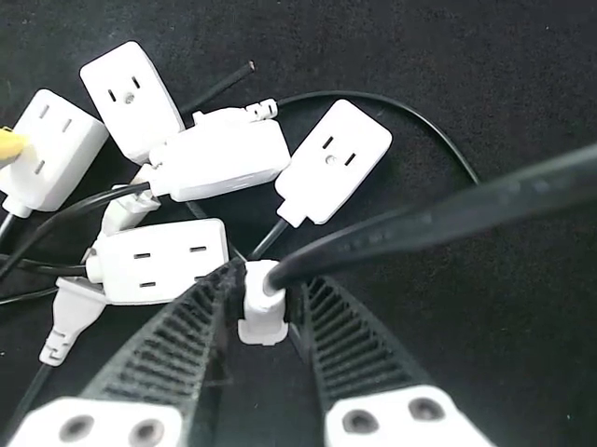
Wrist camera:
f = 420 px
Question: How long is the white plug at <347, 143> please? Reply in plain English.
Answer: From one end to the other, the white plug at <347, 143> is roughly 5.6 centimetres.

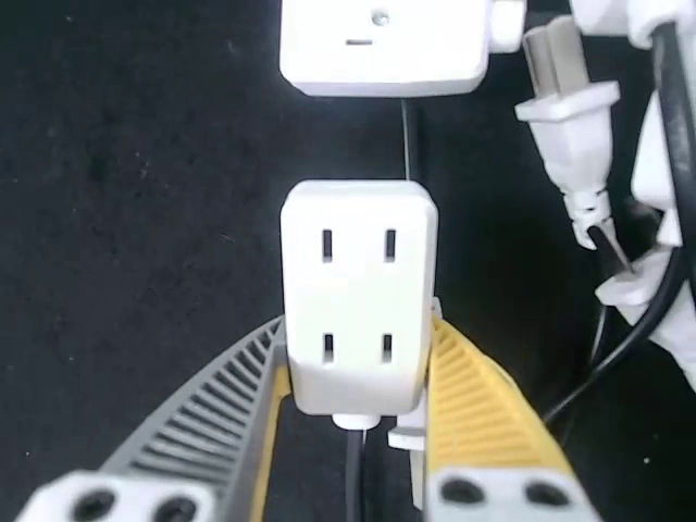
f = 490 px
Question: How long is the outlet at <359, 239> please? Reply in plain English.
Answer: From one end to the other, the outlet at <359, 239> is roughly 5.3 centimetres.

